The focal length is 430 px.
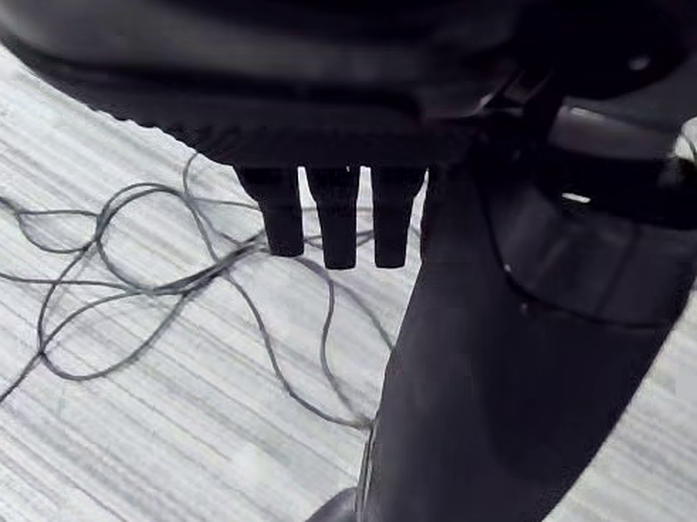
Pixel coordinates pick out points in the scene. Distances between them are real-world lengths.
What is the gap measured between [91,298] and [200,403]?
0.851 ft

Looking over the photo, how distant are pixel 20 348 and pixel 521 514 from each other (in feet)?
2.721

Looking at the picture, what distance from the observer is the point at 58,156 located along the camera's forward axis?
86.1 centimetres

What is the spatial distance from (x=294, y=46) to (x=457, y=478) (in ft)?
0.247

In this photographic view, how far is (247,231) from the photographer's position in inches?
30.47

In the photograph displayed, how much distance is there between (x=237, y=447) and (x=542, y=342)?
2.089 feet

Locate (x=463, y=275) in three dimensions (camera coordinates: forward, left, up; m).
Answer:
(0.062, -0.017, -0.002)

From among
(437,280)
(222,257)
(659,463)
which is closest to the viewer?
(437,280)

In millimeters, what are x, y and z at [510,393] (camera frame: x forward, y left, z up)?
(63, -25, -21)

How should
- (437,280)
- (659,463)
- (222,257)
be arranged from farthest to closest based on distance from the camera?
(222,257)
(659,463)
(437,280)

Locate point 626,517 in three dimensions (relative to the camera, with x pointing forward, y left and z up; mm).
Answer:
(522, -382, -352)

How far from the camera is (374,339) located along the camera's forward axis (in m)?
0.679

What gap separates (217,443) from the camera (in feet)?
2.017

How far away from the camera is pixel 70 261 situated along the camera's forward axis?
2.547 feet

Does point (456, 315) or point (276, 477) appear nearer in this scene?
point (456, 315)

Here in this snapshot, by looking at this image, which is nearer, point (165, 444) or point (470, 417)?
point (470, 417)

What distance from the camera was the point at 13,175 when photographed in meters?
0.851

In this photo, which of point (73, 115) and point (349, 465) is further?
point (73, 115)

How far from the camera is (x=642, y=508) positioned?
1.723ft

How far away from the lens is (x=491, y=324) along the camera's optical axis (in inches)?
2.34

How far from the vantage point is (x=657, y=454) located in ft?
1.822

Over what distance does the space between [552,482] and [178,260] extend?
0.759 meters

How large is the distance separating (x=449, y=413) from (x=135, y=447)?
0.672m
